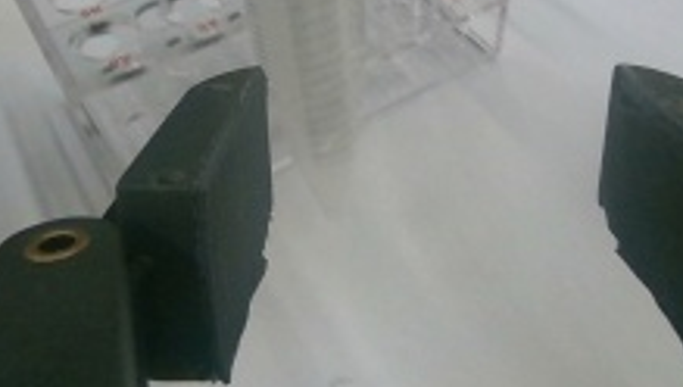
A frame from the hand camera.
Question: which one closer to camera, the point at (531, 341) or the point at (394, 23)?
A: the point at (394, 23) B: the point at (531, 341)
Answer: B: the point at (531, 341)

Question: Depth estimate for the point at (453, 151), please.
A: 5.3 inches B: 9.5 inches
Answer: B: 9.5 inches

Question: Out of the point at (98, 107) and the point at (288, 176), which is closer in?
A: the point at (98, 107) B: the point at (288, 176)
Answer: A: the point at (98, 107)

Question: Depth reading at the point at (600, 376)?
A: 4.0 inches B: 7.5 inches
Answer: B: 7.5 inches

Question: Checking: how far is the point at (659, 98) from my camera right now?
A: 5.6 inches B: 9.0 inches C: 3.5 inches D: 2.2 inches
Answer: C: 3.5 inches

